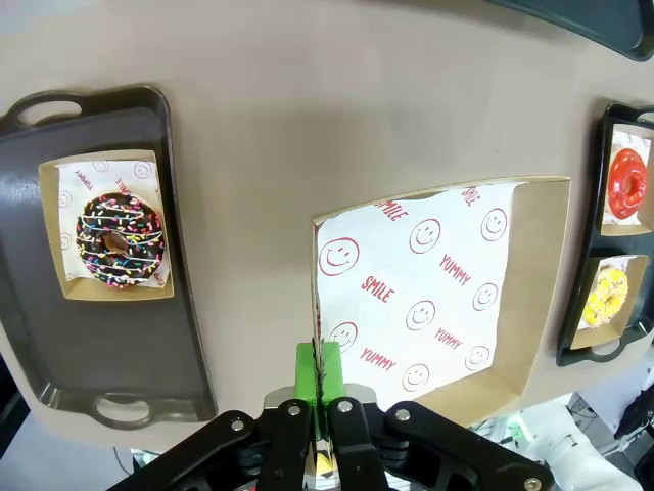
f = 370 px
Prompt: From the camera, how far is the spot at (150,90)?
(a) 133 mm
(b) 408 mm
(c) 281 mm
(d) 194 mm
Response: c

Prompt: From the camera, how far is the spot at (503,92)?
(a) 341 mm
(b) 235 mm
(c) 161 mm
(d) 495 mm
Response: a

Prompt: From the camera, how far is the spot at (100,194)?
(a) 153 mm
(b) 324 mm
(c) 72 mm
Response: b

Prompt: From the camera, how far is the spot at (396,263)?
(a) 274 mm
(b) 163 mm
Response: b

